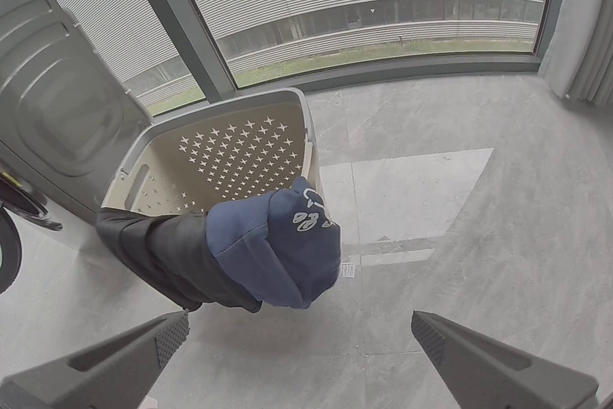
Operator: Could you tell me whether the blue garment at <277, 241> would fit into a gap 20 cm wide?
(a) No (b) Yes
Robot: b
